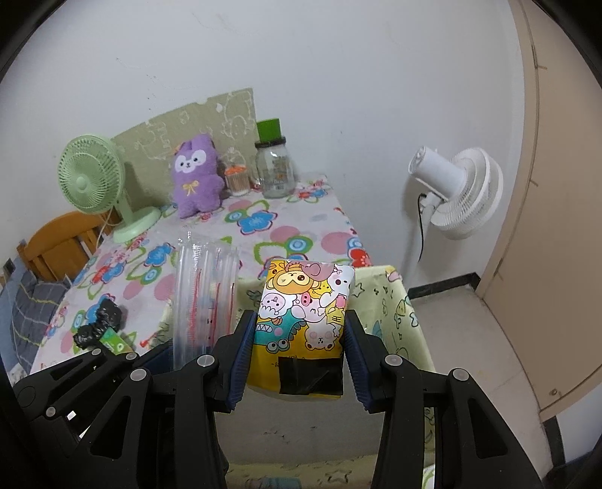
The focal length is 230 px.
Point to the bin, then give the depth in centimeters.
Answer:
(395, 301), 16.5 centimeters

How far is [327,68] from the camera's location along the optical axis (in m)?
0.470

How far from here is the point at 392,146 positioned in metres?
0.624

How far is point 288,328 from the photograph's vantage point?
11.1 centimetres

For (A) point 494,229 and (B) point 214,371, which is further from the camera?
(A) point 494,229

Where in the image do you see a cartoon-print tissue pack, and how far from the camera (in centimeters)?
(305, 305), 11.7 centimeters

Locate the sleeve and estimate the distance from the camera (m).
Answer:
(203, 293), 0.117 m

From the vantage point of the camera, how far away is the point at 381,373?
7.4 cm

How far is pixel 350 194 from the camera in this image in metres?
0.722

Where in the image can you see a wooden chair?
(60, 245)

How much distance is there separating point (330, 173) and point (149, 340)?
634 mm

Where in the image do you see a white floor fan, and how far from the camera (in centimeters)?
(459,192), 50.6 centimeters

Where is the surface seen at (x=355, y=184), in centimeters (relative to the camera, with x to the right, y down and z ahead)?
(18.0, -23.5, 69.9)

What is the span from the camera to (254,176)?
64.2 cm

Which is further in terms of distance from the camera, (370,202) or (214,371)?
(370,202)

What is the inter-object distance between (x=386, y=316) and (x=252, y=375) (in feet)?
0.413

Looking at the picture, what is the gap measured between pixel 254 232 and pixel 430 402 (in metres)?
0.417

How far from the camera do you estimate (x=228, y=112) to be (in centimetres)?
52.7

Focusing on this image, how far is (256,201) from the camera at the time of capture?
0.558 metres

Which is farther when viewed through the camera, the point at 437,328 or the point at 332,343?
the point at 437,328

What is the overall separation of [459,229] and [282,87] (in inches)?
23.97

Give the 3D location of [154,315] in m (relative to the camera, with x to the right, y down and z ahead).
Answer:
(-0.224, 0.090, 0.302)
